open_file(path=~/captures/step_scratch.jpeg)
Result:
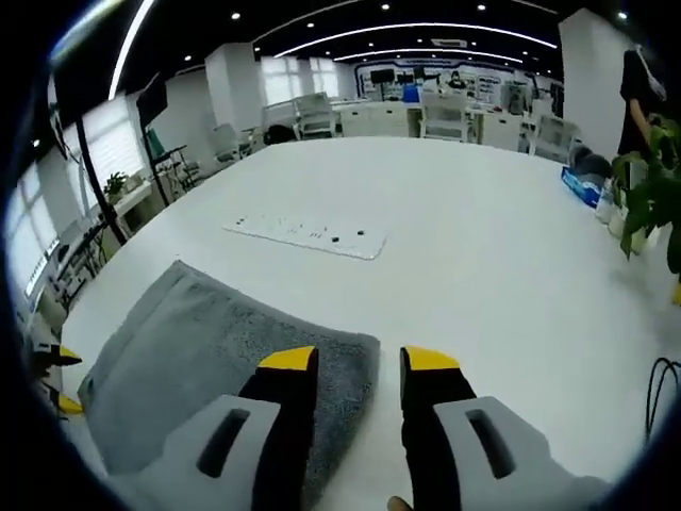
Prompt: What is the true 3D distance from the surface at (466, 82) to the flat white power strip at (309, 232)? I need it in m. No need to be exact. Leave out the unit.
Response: 6.22

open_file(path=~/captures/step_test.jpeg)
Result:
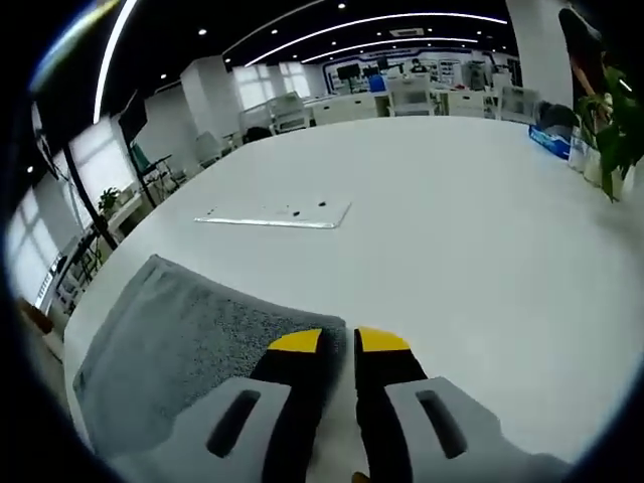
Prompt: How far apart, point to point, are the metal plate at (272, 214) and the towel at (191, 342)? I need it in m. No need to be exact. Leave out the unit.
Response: 0.19

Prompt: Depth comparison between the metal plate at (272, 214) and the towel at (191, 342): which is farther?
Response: metal plate

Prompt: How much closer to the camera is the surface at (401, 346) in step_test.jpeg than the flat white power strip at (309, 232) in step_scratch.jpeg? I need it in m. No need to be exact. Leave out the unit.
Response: 0.23

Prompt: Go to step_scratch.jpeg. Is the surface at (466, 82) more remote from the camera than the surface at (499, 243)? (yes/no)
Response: Yes.

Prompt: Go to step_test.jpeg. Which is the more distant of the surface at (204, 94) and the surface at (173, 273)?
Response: surface at (204, 94)

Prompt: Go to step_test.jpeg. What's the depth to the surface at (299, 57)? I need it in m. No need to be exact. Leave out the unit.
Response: 4.94

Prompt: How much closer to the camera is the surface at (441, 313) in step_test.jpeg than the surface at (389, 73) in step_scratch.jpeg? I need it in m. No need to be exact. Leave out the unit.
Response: 4.14

